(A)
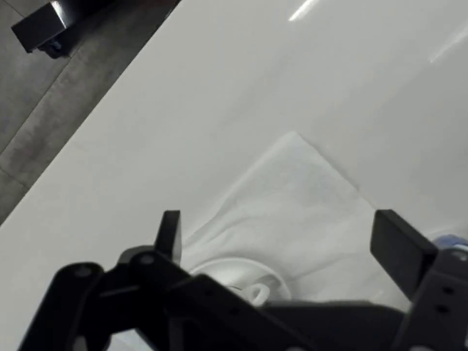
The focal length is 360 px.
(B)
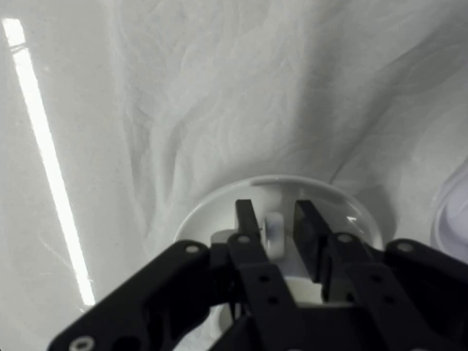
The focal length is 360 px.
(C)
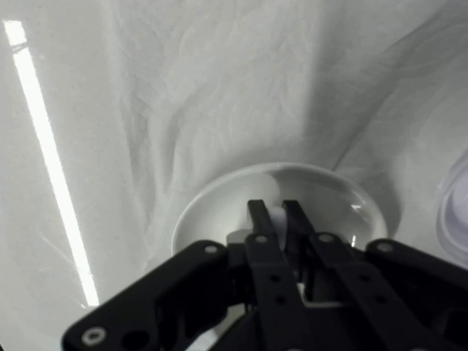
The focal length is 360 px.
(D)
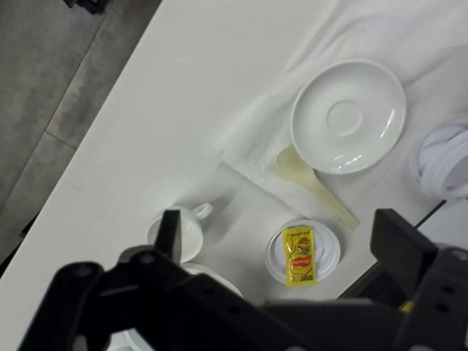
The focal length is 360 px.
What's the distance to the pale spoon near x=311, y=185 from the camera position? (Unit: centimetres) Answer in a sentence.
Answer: From the viewpoint of this photo, the pale spoon near x=311, y=185 is 41.4 cm away.
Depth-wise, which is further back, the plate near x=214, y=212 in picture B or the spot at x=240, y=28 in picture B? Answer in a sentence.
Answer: Of the plate near x=214, y=212 in picture B and the spot at x=240, y=28 in picture B, the camera is farther from the plate near x=214, y=212 in picture B.
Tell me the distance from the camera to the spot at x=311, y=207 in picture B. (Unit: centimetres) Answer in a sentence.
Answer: Along the camera's viewing axis, the spot at x=311, y=207 in picture B is 15.7 cm out.
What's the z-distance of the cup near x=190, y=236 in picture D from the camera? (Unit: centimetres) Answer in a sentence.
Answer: Relative to the camera, the cup near x=190, y=236 in picture D sits at a depth of 41.2 cm.
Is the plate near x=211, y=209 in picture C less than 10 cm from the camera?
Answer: no
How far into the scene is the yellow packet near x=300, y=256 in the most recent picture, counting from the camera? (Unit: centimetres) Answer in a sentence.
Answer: The yellow packet near x=300, y=256 in the most recent picture is at a depth of 44.5 cm.
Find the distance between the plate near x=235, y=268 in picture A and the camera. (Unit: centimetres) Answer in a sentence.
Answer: In camera coordinates, the plate near x=235, y=268 in picture A has a depth of 35.2 cm.
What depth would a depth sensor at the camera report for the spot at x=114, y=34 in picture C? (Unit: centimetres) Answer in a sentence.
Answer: The spot at x=114, y=34 in picture C is at a depth of 15.7 cm.
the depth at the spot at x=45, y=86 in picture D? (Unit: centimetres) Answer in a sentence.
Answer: Relative to the camera, the spot at x=45, y=86 in picture D sits at a depth of 122.0 cm.
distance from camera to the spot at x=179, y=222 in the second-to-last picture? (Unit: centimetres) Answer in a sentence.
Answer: The camera sees the spot at x=179, y=222 in the second-to-last picture at a depth of 19.5 cm.
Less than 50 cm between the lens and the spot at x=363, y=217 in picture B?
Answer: yes
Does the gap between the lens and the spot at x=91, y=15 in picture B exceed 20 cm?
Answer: no
